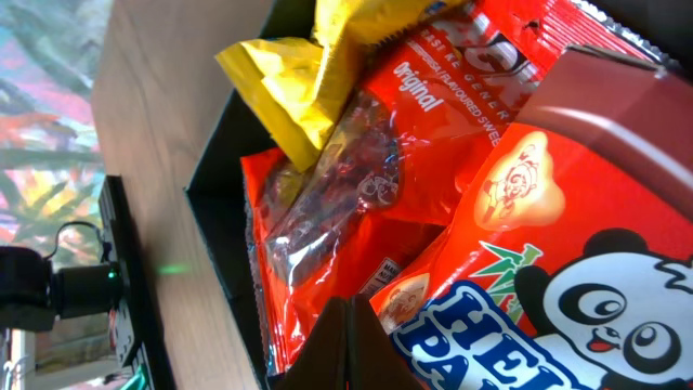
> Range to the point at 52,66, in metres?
0.95 metres.
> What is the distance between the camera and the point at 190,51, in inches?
16 inches.
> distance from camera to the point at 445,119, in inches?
5 inches.
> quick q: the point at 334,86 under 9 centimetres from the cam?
No.
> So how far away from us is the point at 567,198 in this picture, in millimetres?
77 millimetres.
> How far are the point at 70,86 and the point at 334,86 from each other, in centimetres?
120 centimetres.
